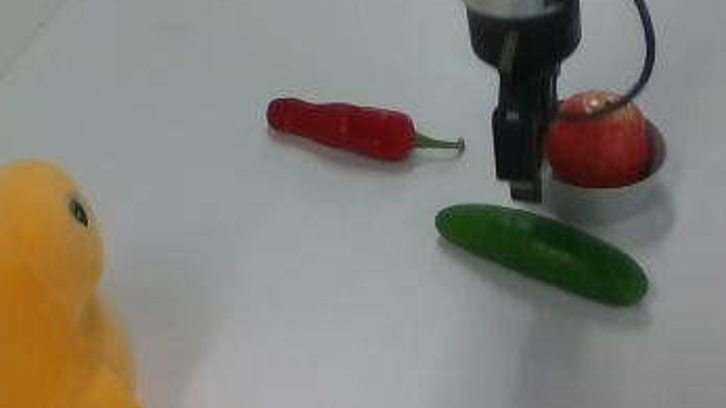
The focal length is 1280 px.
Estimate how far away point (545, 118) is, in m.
0.881
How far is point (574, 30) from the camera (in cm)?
84.6
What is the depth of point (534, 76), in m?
0.854
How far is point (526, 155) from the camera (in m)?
0.857
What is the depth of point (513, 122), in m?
0.846
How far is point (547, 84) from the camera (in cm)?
88.0
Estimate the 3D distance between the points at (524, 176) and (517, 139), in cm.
3.5
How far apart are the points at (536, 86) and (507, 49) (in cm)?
4.1
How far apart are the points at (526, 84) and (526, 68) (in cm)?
1.5
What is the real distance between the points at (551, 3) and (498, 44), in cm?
5.1
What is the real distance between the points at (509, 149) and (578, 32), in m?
0.091
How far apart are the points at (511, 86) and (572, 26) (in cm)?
5.8
